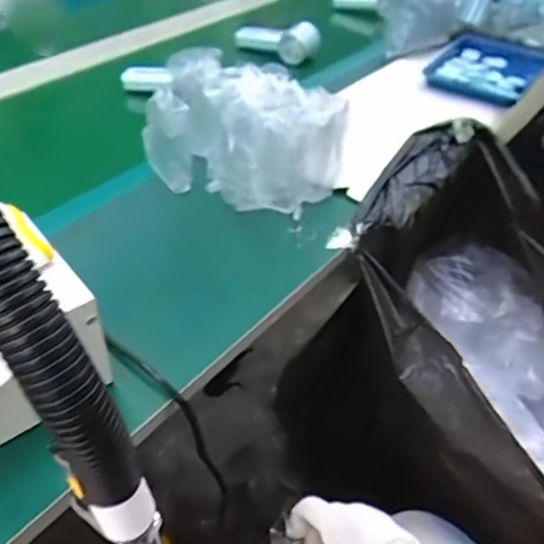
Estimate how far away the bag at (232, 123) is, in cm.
67.6
